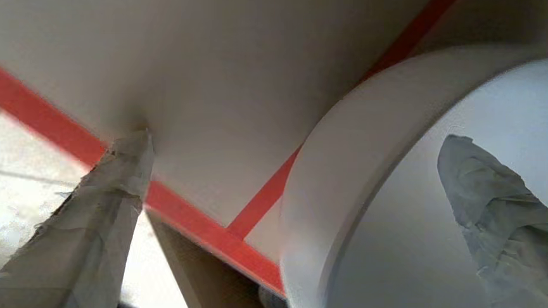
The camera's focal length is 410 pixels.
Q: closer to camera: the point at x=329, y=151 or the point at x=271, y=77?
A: point at x=329, y=151
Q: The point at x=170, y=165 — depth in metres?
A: 0.141
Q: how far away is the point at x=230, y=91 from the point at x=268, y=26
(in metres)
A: 0.024
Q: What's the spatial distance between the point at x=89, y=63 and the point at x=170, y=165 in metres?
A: 0.042
